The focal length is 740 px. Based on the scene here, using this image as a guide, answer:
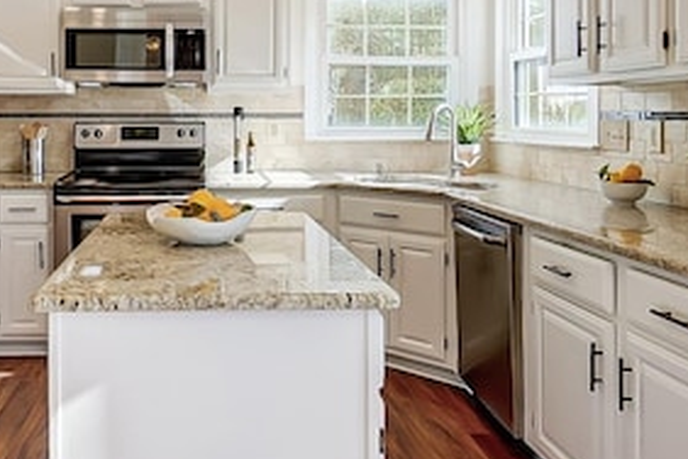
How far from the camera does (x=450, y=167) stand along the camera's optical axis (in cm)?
451

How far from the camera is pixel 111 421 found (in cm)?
152

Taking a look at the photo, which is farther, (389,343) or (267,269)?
(389,343)

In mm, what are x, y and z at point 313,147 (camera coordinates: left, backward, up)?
(206, -4615, 515)

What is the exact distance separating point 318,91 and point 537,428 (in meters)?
2.44

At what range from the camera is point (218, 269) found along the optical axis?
1.69 meters

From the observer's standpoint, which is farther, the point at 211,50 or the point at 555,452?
the point at 211,50

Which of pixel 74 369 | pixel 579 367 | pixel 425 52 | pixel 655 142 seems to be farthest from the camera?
pixel 425 52

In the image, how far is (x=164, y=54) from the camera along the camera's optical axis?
3949 millimetres

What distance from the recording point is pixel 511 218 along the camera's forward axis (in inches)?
116

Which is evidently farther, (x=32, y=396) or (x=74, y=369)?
(x=32, y=396)

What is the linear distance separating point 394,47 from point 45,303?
362cm

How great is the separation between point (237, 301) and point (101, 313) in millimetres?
286

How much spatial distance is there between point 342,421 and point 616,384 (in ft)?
3.53

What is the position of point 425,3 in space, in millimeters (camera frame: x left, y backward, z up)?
(-492, -4703, 1425)

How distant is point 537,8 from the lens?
4302 millimetres

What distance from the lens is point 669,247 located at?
2194mm

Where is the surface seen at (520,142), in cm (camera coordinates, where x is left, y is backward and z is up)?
(-97, -442, 51)

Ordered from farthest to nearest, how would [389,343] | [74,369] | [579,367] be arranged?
1. [389,343]
2. [579,367]
3. [74,369]

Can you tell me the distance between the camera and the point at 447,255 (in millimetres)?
3677

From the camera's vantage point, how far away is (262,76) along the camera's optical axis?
4.19 m

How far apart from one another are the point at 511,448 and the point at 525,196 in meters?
1.08

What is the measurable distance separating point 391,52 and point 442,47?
0.32m
